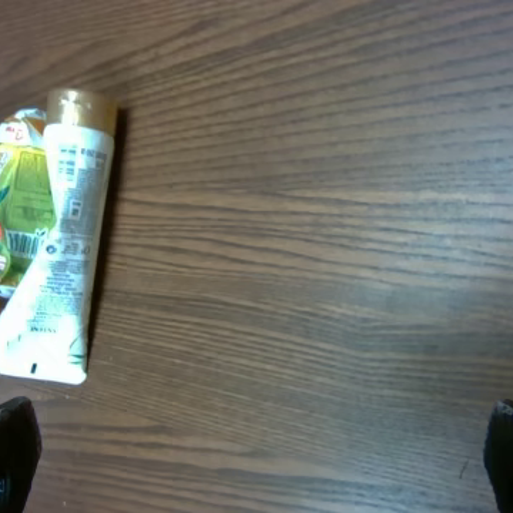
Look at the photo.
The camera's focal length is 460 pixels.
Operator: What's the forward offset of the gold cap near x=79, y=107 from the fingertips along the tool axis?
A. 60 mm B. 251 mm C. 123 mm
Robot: B. 251 mm
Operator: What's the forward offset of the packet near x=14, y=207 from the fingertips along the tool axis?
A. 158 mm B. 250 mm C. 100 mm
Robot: B. 250 mm
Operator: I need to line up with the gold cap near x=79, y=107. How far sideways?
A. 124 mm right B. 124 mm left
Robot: B. 124 mm left
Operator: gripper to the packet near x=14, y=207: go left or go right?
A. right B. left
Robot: B. left
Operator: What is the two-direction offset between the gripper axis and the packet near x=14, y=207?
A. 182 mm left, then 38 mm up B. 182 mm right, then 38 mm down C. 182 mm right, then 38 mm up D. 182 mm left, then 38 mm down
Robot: D. 182 mm left, then 38 mm down
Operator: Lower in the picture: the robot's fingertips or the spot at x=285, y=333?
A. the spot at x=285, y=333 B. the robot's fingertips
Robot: B. the robot's fingertips
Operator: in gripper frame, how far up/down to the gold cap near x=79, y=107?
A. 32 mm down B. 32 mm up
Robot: B. 32 mm up
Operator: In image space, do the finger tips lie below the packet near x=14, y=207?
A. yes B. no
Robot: A. yes
